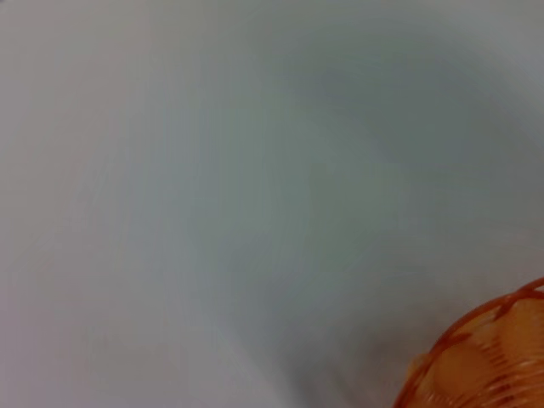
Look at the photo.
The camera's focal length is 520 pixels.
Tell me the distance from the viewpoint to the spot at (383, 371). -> ~0.215m.
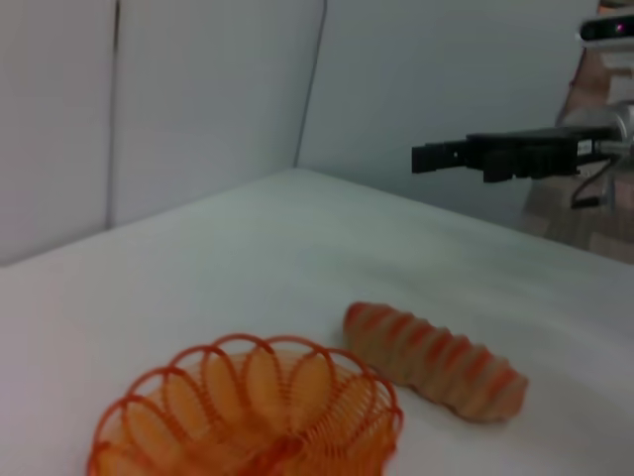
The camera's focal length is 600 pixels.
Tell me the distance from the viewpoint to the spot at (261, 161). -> ~0.827m.
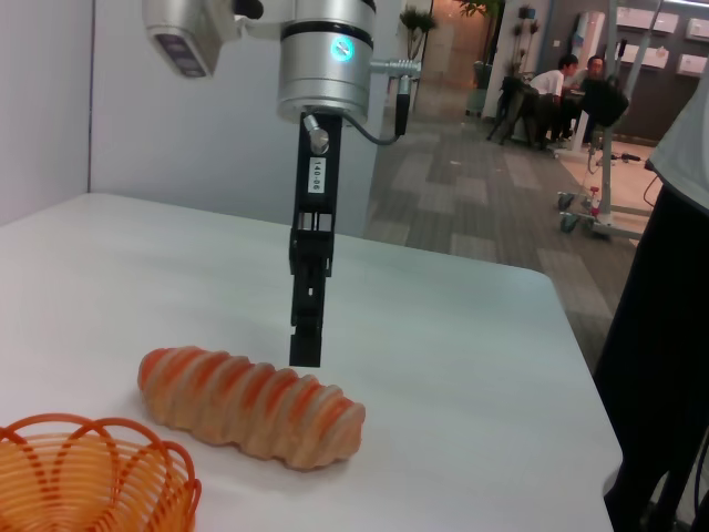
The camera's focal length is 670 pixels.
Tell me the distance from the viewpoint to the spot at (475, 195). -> ~3.755m.
